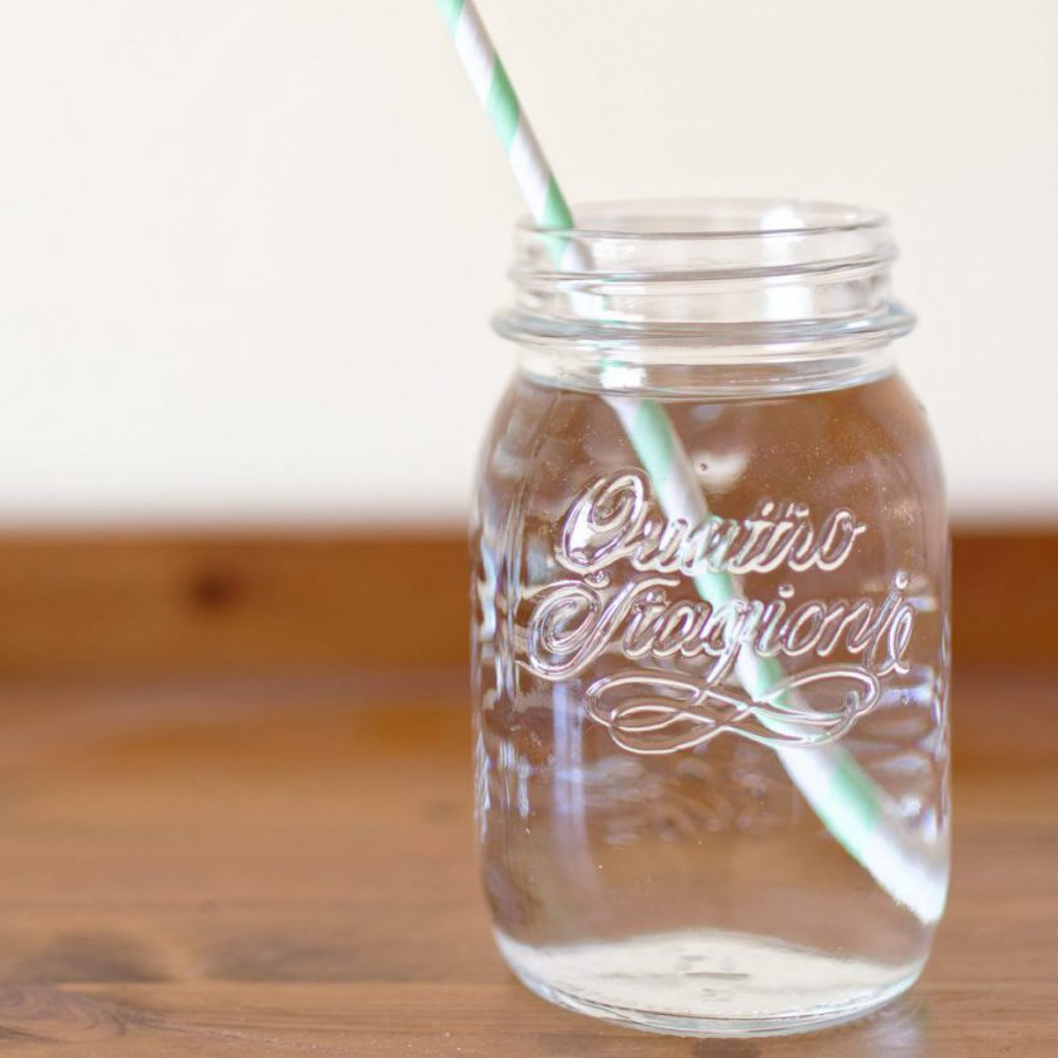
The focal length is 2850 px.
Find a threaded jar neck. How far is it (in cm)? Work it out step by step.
Location: (705, 296)
Edge pixels: (500, 315), (899, 303)
Size in pixels = sqrt((899 - 500)**2 + (315 - 303)**2) = 399 px
Actual size ~ 7.0 cm
Depth = focal length * actual size / size in pixels = 2850 * 7.0 / 399 = 50.0 cm
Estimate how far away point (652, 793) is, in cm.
50.1
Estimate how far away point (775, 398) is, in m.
0.50
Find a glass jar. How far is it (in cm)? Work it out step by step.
Location: (712, 621)
Edge pixels: (705, 201), (719, 1028)
Size in pixels = sqrt((719 - 705)**2 + (1028 - 201)**2) = 827 px
Actual size ~ 14.6 cm
Depth = focal length * actual size / size in pixels = 2850 * 14.6 / 827 = 50.3 cm
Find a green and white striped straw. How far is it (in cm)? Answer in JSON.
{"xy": [681, 487], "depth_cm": 49.4}
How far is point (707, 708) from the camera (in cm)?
49.8
